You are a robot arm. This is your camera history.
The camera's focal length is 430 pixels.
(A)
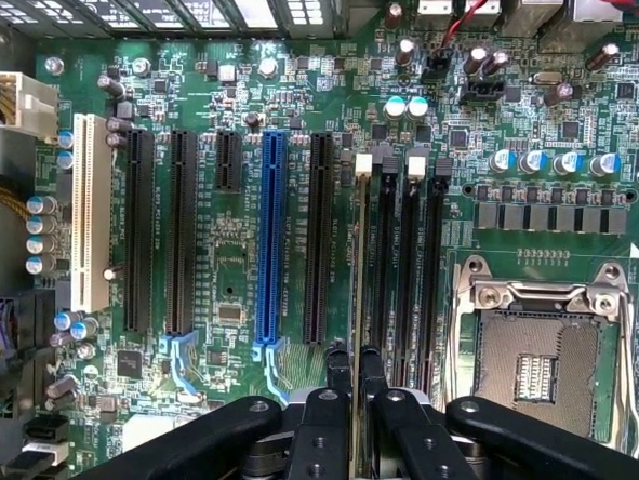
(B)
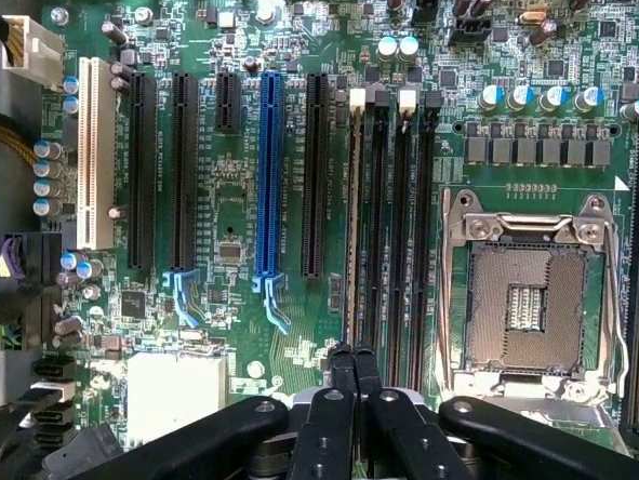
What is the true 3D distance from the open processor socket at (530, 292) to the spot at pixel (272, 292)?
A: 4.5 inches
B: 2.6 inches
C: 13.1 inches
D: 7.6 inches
A: 4.5 inches
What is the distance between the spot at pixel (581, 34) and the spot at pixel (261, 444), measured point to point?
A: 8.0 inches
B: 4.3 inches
A: 8.0 inches
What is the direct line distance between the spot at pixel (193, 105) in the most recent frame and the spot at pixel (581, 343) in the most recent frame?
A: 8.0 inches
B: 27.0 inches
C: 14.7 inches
A: 8.0 inches
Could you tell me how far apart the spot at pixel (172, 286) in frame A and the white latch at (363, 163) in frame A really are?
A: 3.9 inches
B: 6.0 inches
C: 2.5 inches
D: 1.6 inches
A: 3.9 inches
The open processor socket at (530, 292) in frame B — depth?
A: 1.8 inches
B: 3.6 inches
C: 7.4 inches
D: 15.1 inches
C: 7.4 inches
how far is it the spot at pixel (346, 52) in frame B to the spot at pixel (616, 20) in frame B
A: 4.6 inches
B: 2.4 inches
A: 4.6 inches
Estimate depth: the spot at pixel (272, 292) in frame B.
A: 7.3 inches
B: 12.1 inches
A: 7.3 inches
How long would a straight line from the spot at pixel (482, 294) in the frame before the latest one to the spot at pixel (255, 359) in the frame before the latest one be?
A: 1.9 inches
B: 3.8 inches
B: 3.8 inches
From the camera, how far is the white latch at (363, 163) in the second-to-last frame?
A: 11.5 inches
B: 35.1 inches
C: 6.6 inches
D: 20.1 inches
C: 6.6 inches
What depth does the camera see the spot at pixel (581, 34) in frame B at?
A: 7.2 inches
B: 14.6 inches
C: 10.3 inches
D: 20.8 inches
A: 7.2 inches
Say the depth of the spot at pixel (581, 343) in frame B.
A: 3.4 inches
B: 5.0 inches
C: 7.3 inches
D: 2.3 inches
C: 7.3 inches
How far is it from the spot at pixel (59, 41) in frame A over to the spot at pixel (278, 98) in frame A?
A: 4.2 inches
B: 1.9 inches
A: 4.2 inches
